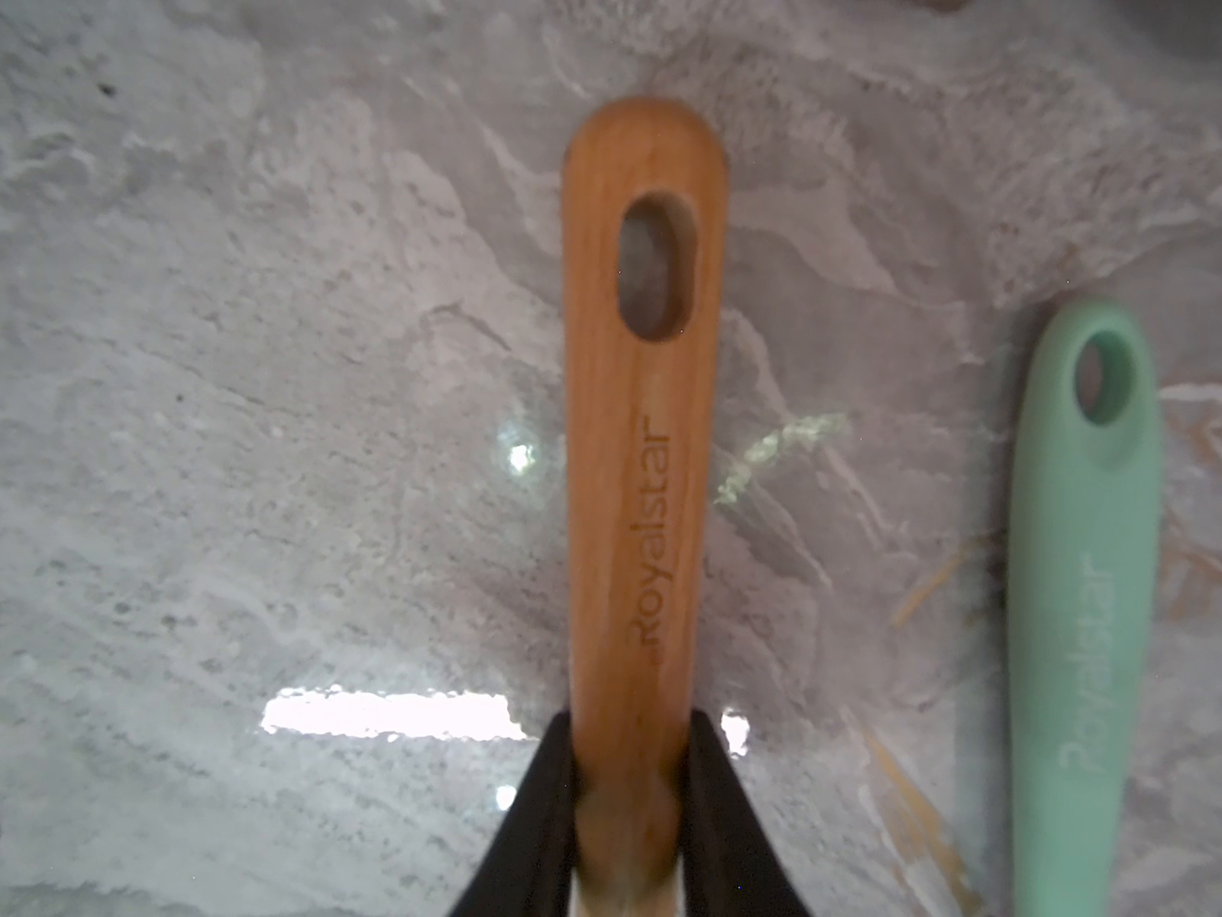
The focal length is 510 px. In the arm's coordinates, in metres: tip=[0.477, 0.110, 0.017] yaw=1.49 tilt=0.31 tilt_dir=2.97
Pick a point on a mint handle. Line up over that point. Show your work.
Mint handle: at (1081, 596)
Where the gripper would land: (627, 742)
Gap right in the picture: about 0.072 m
Gap up in the picture: about 0.031 m
Picture right, in the arm's axes = (cos(yaw), sin(yaw)) = (cos(1.49), sin(1.49)) = (0.081, 0.997)
Picture up, in the arm's axes = (-sin(yaw), cos(yaw)) = (-0.997, 0.081)
Move = gap right * picture right + gap up * picture up = 0.072 * (0.081, 0.997) + 0.031 * (-0.997, 0.081) = (-0.025, 0.074) m
New position = tip + move = (0.477, 0.110) + (-0.025, 0.074) = (0.452, 0.184) m
Distance to move = sqrt((-0.025)^2 + 0.074^2) = 0.078 m
Lined up before moving (within 0.02 m)? 0.078 >= 0.02, so no
